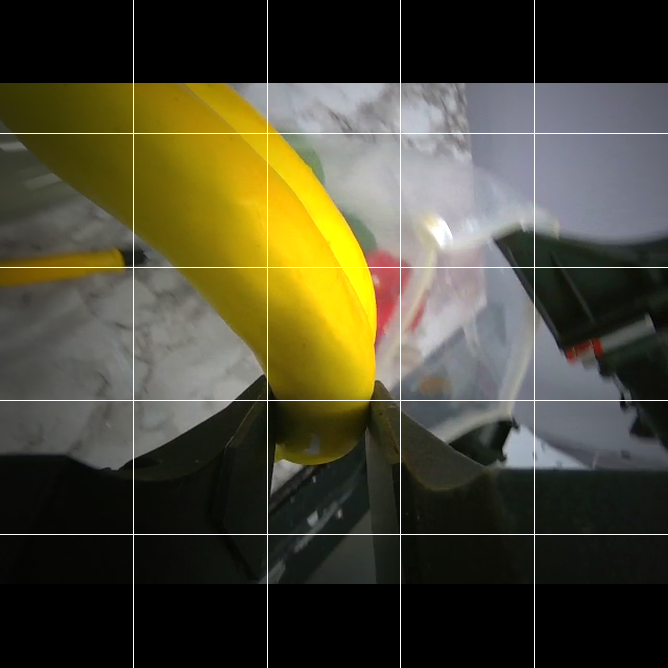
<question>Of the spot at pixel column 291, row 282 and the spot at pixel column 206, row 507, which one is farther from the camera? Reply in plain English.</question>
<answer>Between the spot at pixel column 206, row 507 and the spot at pixel column 291, row 282, the greater distance from the camera belongs to the spot at pixel column 291, row 282.</answer>
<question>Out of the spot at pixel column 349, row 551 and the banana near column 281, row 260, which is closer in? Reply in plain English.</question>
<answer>Of the spot at pixel column 349, row 551 and the banana near column 281, row 260, the shallower in depth is the banana near column 281, row 260.</answer>
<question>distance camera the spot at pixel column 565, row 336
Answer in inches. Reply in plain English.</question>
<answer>The depth of the spot at pixel column 565, row 336 is 10 inches.</answer>
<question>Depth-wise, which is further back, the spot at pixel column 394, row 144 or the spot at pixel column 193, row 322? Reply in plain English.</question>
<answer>From the camera's viewpoint, the farther of the spot at pixel column 394, row 144 and the spot at pixel column 193, row 322 is the spot at pixel column 394, row 144.</answer>
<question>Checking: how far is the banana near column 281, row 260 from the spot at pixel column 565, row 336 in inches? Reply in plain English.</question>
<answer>The banana near column 281, row 260 and the spot at pixel column 565, row 336 sit about 9 inches from each other.</answer>
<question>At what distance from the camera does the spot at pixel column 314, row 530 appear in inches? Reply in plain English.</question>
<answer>The spot at pixel column 314, row 530 sits 20 inches from the camera.</answer>
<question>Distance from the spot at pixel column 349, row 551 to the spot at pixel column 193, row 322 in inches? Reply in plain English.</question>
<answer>The vector from the spot at pixel column 193, row 322 to the spot at pixel column 349, row 551 has a length of 16 inches.</answer>
